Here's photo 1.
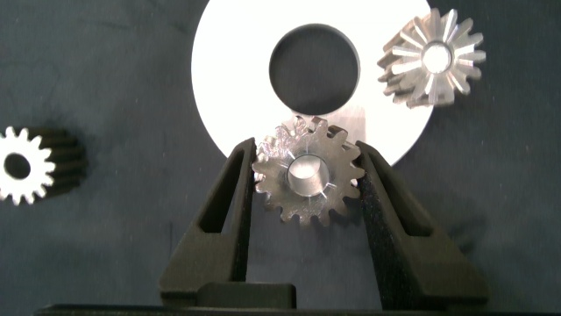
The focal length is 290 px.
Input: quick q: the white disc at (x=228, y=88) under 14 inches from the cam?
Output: Yes.
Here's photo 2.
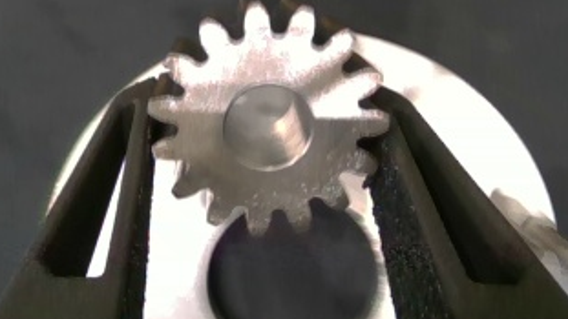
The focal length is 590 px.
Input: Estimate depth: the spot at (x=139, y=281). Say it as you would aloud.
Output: Three inches.
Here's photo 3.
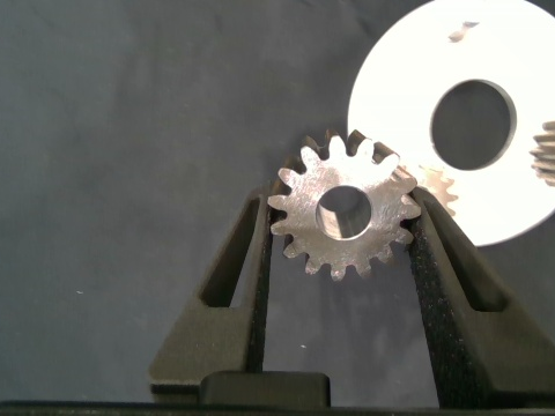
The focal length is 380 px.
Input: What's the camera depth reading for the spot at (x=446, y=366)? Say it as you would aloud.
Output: Three inches.
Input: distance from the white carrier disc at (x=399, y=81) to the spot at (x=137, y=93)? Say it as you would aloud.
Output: Six inches.
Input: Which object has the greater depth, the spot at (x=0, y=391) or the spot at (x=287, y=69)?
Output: The spot at (x=0, y=391).
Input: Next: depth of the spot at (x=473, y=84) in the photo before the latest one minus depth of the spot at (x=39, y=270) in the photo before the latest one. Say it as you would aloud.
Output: Four inches.
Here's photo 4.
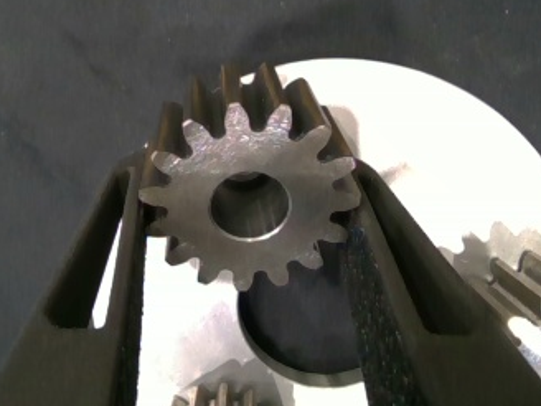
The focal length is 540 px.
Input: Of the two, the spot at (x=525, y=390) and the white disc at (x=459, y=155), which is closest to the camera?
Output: The spot at (x=525, y=390).
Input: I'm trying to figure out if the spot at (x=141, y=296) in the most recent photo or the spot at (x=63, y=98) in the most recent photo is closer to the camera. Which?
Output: The spot at (x=141, y=296) in the most recent photo.
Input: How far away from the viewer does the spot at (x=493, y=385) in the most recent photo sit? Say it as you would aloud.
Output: Three inches.
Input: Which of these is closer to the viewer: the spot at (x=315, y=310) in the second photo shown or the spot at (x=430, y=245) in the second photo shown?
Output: The spot at (x=430, y=245) in the second photo shown.
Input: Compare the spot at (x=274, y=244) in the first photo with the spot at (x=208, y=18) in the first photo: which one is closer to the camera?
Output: The spot at (x=208, y=18) in the first photo.
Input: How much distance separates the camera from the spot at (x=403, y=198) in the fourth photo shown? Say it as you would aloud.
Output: Six inches.
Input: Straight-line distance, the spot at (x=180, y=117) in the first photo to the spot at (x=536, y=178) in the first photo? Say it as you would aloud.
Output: Eight inches.
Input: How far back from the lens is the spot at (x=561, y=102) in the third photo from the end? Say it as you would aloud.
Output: Seven inches.
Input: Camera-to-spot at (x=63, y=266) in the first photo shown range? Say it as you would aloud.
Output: Seven inches.
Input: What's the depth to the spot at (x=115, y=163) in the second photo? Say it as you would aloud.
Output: Four inches.
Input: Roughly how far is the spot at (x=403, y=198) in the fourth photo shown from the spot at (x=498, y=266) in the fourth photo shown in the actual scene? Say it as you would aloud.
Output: One inch.
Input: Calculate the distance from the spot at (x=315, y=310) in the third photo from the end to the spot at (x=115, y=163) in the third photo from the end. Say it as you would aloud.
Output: Four inches.
